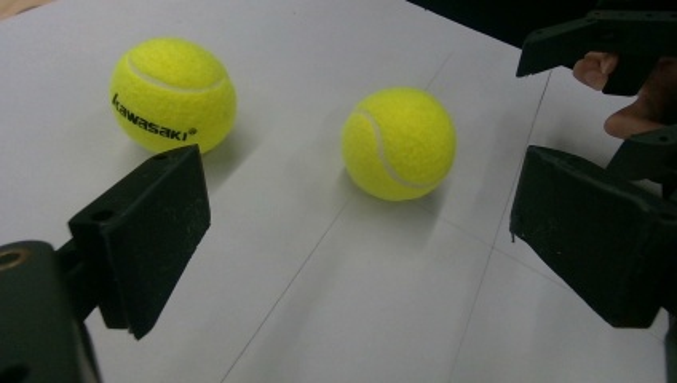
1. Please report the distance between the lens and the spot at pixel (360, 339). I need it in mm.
171 mm
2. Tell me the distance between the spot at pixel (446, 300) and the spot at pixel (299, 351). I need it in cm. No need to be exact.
8 cm
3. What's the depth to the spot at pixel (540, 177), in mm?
69 mm
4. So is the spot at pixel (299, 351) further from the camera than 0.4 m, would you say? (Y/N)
N
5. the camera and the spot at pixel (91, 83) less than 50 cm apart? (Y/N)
Y
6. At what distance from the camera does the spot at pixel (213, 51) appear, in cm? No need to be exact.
28 cm
